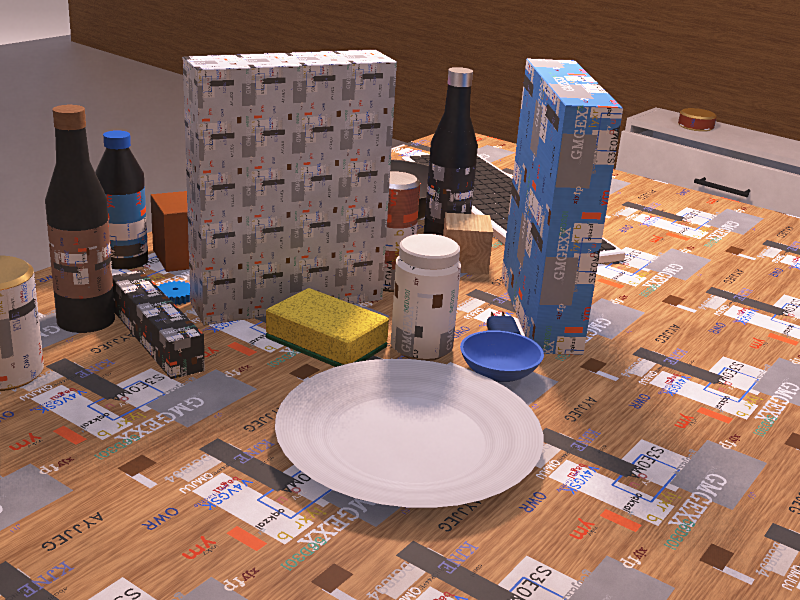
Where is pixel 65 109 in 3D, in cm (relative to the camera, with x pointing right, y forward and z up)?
(-32.5, 98.1, 18.5)

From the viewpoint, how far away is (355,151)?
42.42 inches

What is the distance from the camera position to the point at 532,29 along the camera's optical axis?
13.042ft

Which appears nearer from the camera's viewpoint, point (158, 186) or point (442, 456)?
point (442, 456)

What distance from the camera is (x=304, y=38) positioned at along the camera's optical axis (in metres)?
4.77

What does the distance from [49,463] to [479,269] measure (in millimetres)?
591

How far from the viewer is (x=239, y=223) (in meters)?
1.06

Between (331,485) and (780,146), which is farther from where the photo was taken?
(780,146)

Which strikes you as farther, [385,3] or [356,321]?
[385,3]

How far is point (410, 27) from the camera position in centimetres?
435.2

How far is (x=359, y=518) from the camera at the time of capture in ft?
2.66

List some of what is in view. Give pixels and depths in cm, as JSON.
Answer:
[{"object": "jar", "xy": [425, 297], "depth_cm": 101.1}, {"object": "sponge", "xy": [326, 328], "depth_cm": 102.6}]

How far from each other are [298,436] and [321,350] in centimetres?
15.8

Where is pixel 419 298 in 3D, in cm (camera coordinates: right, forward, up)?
(2.0, 101.3, 0.2)

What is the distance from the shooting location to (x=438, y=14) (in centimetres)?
423.9

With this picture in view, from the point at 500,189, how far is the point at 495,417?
0.62 metres

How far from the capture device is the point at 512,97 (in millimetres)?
4130

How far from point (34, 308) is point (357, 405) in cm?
31.5
